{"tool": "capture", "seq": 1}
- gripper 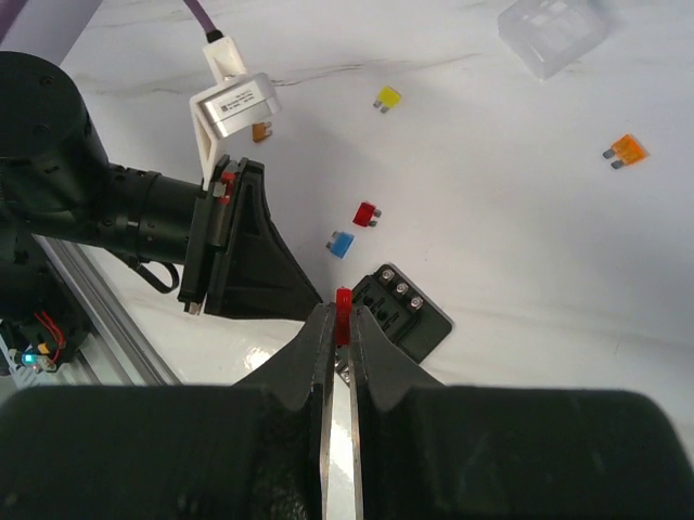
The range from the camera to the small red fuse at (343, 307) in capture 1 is 13.9 cm.
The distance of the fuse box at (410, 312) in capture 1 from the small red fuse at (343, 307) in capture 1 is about 16.5 cm.
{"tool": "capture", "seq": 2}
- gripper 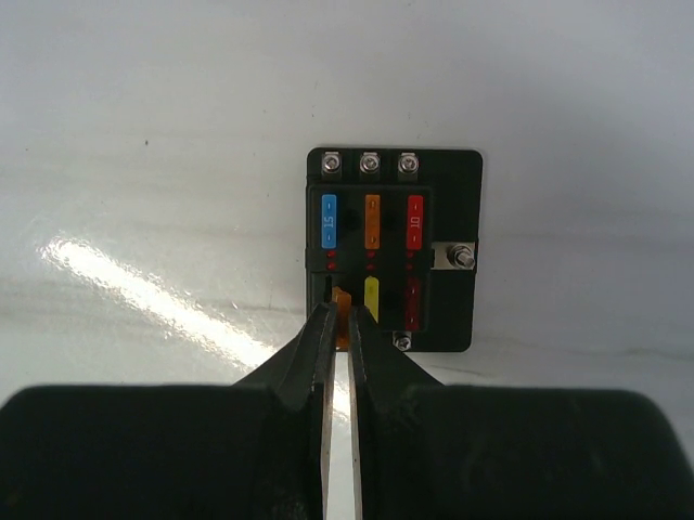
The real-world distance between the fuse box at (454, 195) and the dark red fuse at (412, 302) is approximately 4.7 cm.
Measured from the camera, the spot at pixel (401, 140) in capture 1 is 34.7 cm away.
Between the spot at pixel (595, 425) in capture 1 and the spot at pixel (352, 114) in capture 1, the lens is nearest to the spot at pixel (595, 425) in capture 1.
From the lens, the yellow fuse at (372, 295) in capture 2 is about 15.8 cm away.
